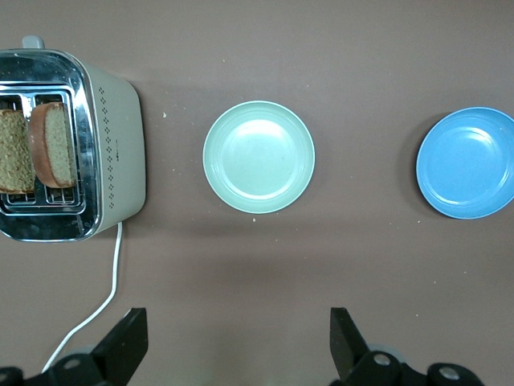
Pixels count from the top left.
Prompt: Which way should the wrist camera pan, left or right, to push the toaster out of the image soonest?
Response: right

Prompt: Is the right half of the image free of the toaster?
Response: yes

